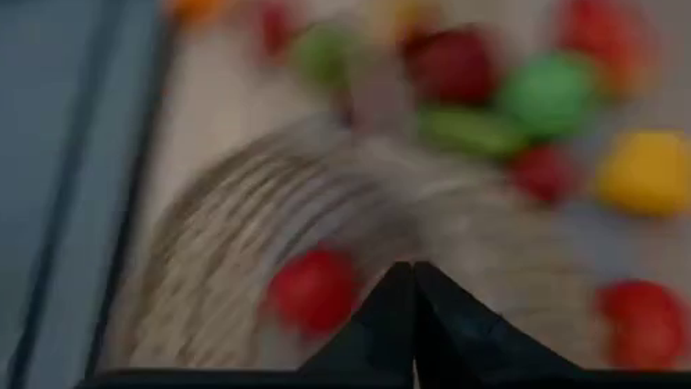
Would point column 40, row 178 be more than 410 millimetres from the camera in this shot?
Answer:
yes
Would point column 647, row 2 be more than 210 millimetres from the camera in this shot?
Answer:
yes
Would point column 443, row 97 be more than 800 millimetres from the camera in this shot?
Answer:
no
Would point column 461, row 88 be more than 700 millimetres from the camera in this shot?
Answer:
no
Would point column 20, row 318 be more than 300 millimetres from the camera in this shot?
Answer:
yes
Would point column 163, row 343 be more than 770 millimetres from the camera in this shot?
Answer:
no
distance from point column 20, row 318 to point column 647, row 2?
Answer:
It's about 792 millimetres.
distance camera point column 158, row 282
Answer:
Looks like 337 millimetres.
